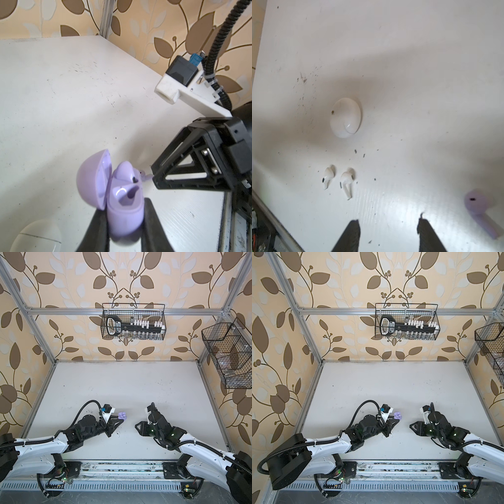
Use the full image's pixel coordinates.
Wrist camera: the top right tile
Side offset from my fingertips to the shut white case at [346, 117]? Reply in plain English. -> Probably 0.049 meters left.
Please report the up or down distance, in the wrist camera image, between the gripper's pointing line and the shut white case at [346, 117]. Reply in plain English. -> Target offset 0.013 meters up.
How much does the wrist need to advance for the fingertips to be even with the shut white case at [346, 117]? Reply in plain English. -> That'd be 0.131 meters.
